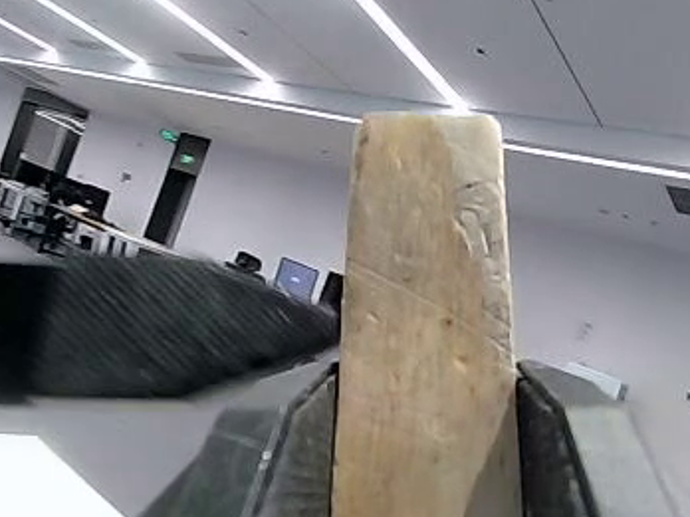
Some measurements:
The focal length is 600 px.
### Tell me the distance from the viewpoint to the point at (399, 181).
10.9 centimeters

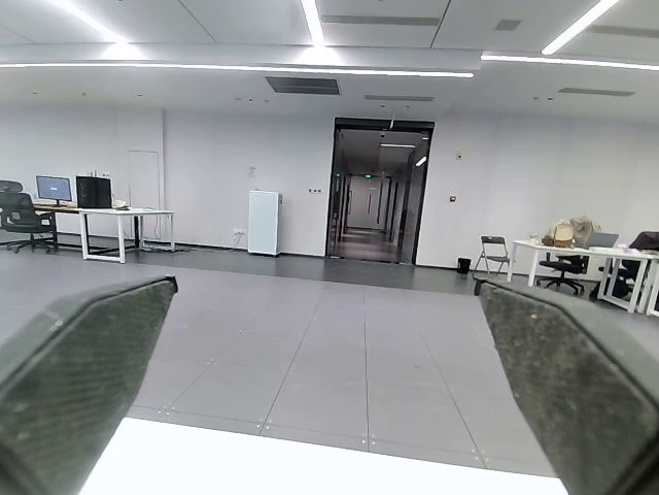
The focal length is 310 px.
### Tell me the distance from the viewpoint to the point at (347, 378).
195.0 centimeters

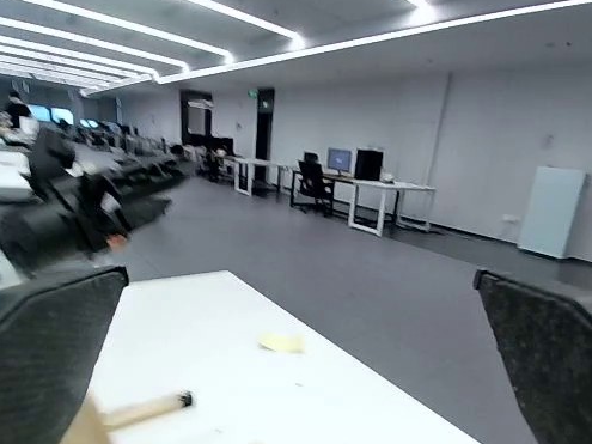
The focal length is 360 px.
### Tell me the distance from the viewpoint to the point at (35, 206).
26.4 centimeters

